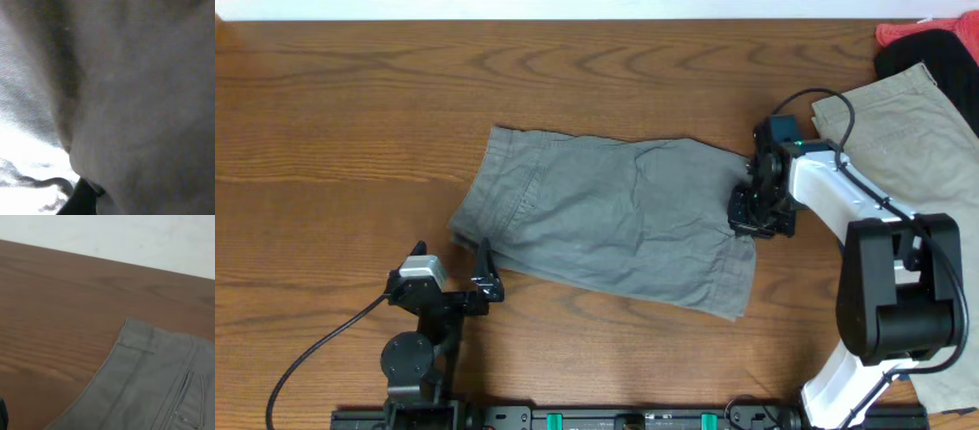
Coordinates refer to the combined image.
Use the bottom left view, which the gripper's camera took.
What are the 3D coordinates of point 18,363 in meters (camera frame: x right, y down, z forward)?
(-0.099, 0.045, 0.337)

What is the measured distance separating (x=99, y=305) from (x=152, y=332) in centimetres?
9.6

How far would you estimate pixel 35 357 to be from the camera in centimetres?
34.7

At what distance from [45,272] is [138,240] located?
196mm

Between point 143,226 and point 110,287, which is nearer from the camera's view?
point 110,287

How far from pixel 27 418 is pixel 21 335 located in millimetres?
126

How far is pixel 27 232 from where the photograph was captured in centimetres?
58.4

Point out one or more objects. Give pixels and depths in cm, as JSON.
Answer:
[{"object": "stitched pocket", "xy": [188, 404], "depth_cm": 31.6}]

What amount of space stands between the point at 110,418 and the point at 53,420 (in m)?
0.055

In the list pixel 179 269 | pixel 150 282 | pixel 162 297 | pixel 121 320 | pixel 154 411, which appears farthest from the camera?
pixel 179 269

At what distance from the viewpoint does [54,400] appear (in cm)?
30.2

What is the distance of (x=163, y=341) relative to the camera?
403 mm

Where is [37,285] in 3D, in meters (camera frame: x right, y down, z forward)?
(-0.113, -0.061, 0.478)

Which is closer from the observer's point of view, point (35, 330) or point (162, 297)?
point (35, 330)

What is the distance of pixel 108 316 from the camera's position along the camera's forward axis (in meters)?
0.436

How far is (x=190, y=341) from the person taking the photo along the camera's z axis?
411 mm

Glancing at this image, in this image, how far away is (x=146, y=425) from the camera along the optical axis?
28.9cm

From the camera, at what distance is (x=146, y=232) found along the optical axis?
559 mm
